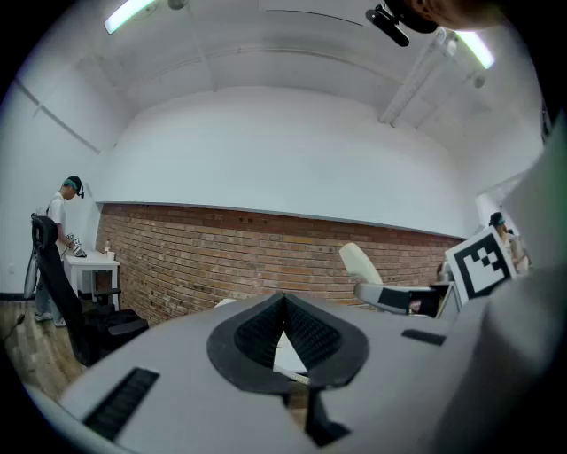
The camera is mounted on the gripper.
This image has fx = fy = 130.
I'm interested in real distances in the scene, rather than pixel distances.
line length point (274,215) to point (185,285) = 955 mm
point (263,160) to point (370,249) straight line = 1175 mm
camera-to-point (263,160) distance = 1000 mm
